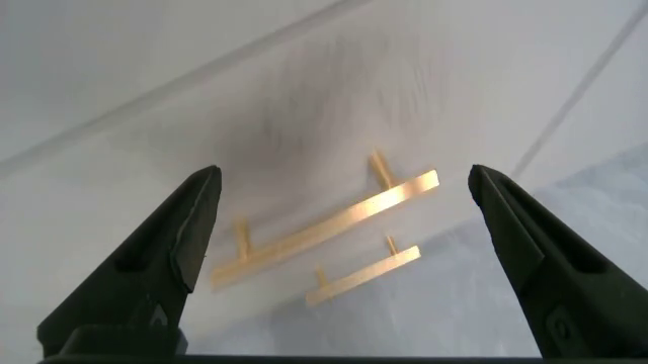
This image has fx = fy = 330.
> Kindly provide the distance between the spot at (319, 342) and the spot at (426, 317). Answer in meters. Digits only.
0.203
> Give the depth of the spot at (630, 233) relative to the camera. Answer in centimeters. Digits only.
55.6
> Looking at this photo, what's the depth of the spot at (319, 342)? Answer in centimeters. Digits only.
61.5
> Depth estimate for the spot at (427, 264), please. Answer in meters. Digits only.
0.617
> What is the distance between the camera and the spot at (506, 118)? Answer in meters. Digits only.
0.242
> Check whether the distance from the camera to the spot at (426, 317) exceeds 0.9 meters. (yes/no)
no
